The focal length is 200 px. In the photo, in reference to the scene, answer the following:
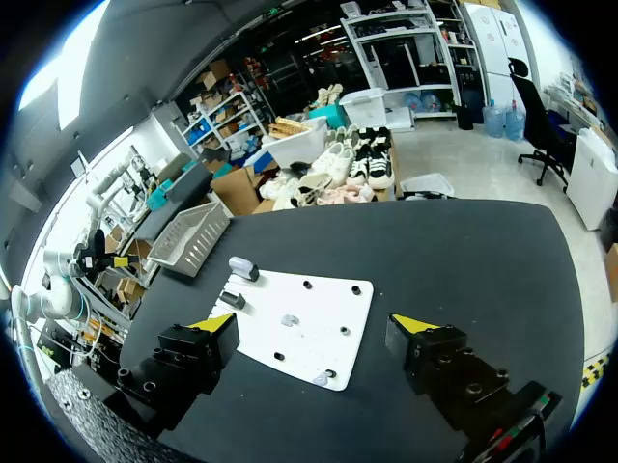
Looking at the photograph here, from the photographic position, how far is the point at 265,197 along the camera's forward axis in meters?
1.141

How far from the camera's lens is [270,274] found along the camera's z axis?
37.3 cm

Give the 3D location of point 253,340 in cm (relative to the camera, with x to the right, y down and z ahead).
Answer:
(-9.6, 15.8, 29.1)

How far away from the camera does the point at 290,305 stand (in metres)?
0.311

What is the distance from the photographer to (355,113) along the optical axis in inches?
44.45

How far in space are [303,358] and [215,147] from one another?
15.474ft

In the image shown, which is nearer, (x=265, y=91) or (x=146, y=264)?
(x=146, y=264)

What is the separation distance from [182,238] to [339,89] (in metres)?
1.515

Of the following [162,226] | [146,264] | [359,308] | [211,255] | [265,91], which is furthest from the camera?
[265,91]

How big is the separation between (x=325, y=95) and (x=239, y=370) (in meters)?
1.657

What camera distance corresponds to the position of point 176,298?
47.0cm

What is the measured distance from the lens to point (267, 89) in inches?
112.87

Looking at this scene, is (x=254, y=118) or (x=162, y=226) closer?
(x=162, y=226)

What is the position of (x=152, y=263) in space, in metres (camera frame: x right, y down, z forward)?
(-2.436, 0.327, 2.363)

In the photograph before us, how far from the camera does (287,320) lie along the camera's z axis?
25.8 centimetres

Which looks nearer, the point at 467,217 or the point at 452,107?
the point at 467,217

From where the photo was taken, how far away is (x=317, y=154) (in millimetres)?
1186

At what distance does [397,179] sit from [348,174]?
466 mm

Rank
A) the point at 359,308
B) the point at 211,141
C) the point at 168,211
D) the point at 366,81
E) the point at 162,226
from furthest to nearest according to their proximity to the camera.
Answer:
1. the point at 211,141
2. the point at 366,81
3. the point at 168,211
4. the point at 162,226
5. the point at 359,308

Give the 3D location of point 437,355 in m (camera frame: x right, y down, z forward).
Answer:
(0.054, 0.050, 0.067)

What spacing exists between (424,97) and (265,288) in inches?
121.20

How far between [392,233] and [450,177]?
1.591 metres

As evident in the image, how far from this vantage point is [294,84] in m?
2.895
